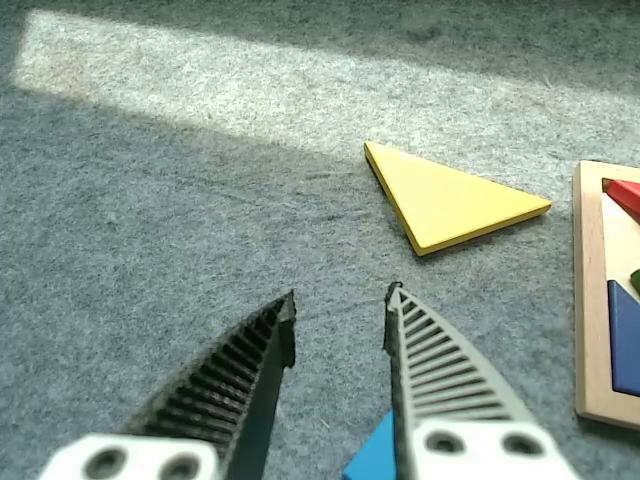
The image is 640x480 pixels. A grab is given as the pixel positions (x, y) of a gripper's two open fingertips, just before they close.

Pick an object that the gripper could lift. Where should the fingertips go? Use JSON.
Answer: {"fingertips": [[412, 276], [458, 162]]}

